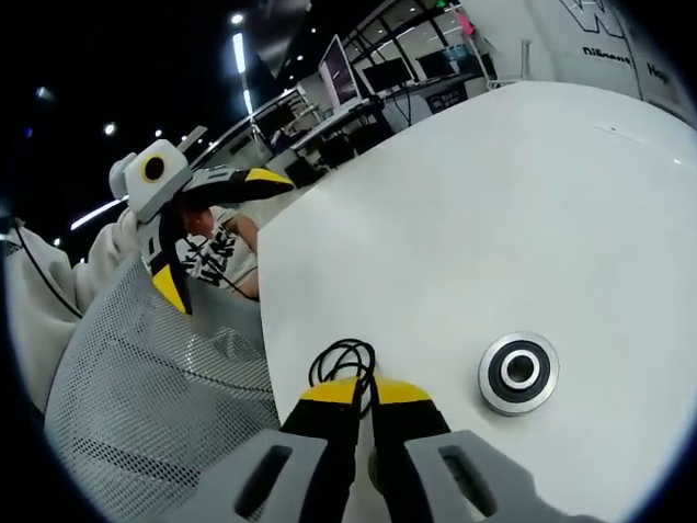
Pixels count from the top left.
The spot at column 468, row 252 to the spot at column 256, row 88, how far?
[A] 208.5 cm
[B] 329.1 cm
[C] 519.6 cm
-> [C]
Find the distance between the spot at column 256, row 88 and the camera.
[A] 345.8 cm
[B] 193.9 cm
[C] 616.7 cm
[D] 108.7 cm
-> [A]
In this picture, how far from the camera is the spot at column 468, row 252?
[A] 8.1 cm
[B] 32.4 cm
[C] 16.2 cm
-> [C]
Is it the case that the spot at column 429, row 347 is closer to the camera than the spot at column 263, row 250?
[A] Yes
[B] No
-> [A]
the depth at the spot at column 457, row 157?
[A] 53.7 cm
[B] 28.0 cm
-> [B]
